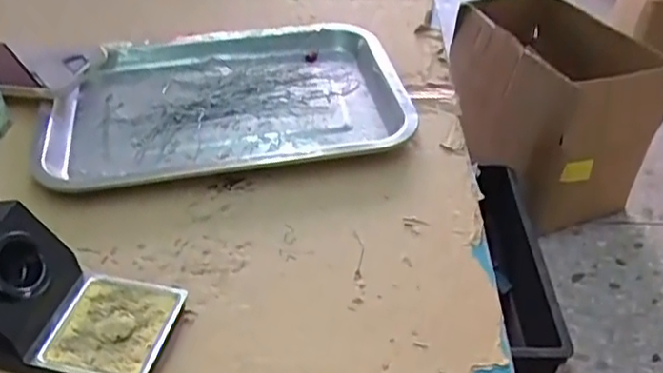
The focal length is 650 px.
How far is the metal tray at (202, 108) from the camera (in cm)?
58.0
